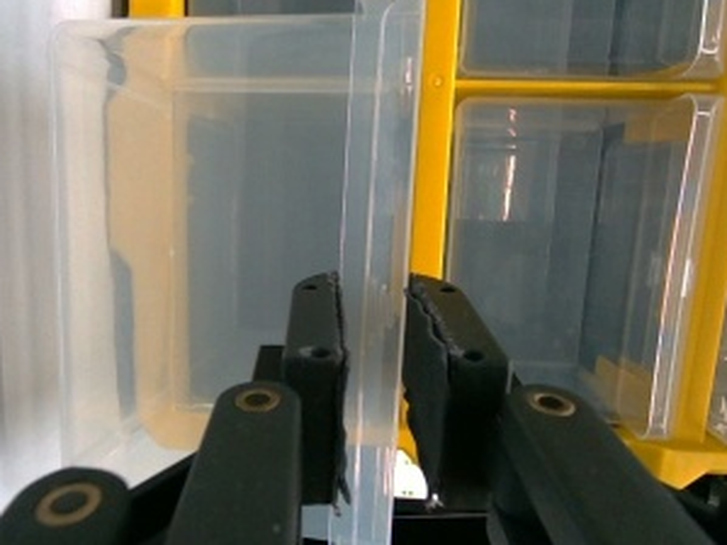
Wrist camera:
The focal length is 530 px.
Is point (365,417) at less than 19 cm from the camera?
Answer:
Yes
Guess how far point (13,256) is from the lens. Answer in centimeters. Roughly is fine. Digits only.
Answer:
14
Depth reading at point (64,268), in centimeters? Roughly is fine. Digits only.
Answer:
15
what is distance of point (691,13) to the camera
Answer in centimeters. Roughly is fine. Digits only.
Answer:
18
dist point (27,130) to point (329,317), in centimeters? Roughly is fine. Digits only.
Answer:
11
